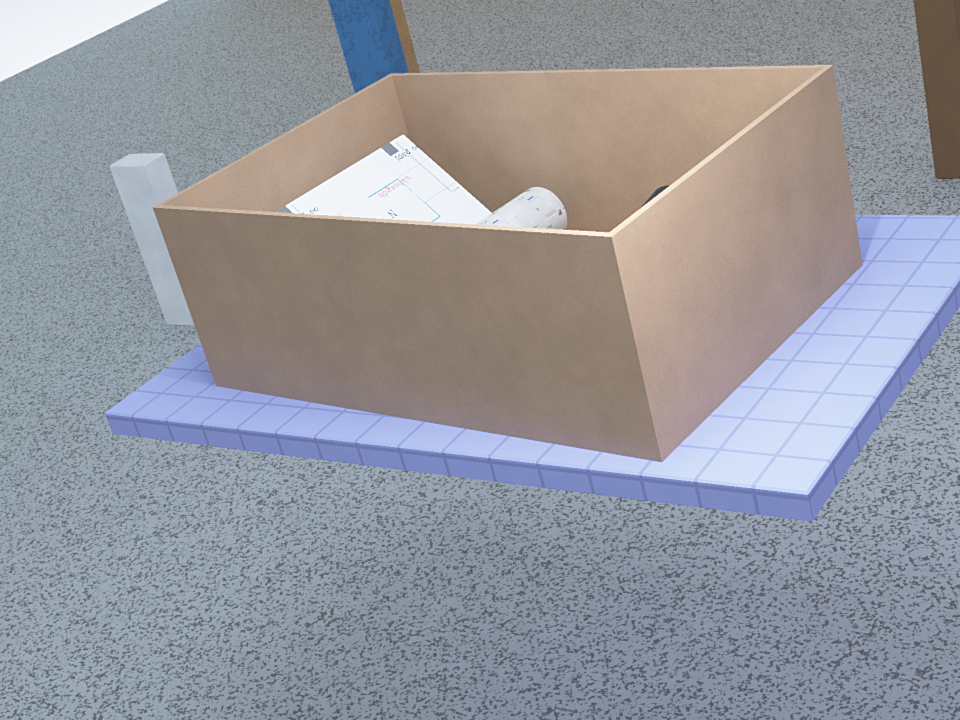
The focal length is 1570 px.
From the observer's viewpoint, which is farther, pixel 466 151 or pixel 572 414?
pixel 466 151

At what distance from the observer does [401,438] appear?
5.092 feet

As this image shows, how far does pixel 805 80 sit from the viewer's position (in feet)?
5.167

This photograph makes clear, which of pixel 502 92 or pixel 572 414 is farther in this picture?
pixel 502 92

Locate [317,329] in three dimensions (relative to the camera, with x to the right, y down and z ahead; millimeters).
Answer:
(-166, -31, 1606)

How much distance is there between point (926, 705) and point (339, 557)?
1020 mm

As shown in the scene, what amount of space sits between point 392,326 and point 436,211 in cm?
30.8

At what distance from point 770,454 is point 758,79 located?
1.461 ft

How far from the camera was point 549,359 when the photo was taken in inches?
55.75

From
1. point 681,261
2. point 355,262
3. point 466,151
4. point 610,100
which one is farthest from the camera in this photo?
point 466,151

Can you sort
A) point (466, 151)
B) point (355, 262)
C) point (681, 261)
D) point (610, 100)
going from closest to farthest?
point (681, 261) < point (355, 262) < point (610, 100) < point (466, 151)

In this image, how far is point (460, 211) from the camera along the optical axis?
1.817m

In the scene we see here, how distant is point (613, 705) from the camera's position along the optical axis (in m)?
2.086

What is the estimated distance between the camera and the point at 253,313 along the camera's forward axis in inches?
65.41

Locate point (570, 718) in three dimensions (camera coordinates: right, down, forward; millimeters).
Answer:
(120, 475, 2084)

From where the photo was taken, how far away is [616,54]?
15.840ft

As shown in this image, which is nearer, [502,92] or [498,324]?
[498,324]

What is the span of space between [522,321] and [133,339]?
2423 mm

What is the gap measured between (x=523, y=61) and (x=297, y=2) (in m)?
2.009

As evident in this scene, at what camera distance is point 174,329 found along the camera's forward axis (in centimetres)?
367.6

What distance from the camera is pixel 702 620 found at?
7.229ft

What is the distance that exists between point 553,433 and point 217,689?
107.6 centimetres

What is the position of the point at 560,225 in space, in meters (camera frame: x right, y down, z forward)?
(0.091, -0.153, 1.789)
